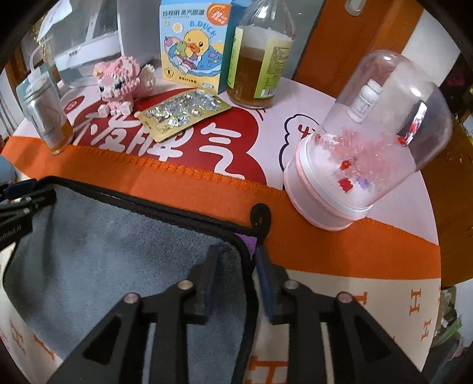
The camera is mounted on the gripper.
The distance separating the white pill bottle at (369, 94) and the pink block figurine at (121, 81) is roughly 269 mm.
